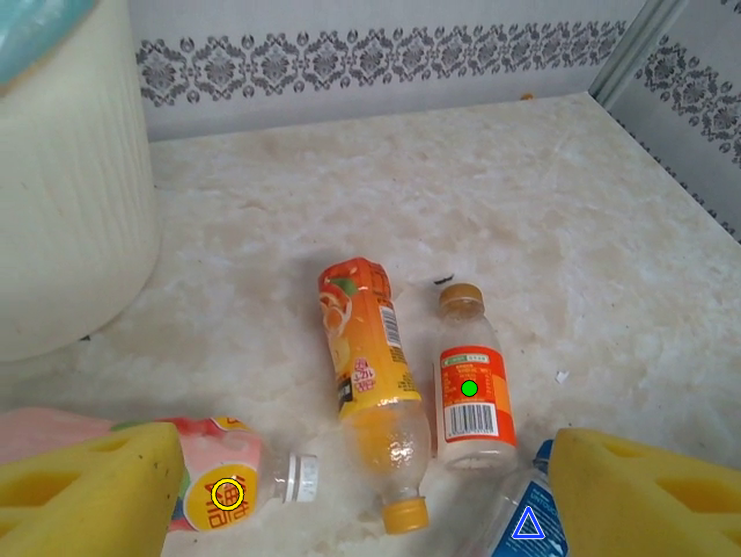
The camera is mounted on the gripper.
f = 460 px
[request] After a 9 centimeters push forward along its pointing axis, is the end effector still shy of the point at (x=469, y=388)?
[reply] yes
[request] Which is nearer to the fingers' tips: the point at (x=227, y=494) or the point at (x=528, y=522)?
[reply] the point at (x=227, y=494)
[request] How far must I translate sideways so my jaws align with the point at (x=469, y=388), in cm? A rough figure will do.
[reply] right: 8 centimeters
